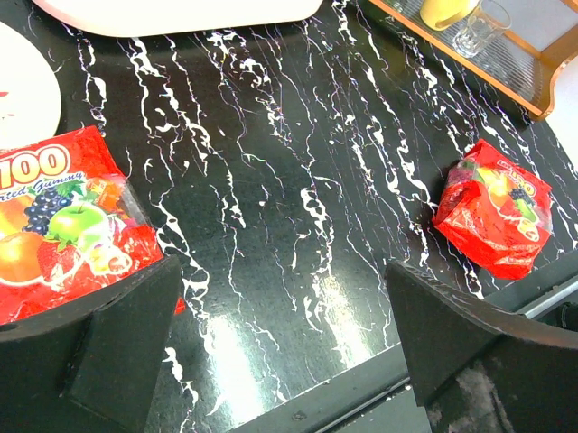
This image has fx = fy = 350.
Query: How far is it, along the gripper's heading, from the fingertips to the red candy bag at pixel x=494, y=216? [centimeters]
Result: about 20.7 cm
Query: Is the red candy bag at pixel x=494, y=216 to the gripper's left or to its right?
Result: right
